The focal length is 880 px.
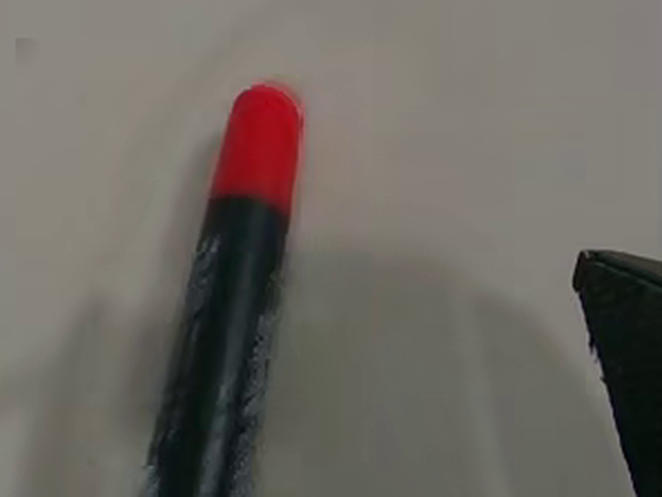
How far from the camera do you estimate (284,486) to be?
14.7cm

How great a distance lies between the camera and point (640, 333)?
0.095 m

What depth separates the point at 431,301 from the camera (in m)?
0.159

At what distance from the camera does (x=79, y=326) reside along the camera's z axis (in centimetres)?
17.1

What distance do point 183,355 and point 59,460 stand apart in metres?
0.031

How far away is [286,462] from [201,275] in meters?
0.036

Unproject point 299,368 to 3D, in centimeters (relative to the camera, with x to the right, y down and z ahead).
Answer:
(-0.6, 2.1, 15.8)

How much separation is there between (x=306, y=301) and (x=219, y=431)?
32 millimetres

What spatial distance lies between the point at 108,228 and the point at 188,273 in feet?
0.074

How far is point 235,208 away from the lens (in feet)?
0.541

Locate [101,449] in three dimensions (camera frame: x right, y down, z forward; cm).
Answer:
(-4.1, 3.6, 15.6)

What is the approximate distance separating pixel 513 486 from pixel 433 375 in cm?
2.3

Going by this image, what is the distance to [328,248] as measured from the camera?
0.170 meters

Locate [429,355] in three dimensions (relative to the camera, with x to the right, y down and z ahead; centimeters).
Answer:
(1.6, 1.8, 15.4)

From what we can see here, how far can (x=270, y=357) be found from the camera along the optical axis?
0.160 m

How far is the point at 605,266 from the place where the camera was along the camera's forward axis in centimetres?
10.4

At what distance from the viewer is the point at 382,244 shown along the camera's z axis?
168 millimetres
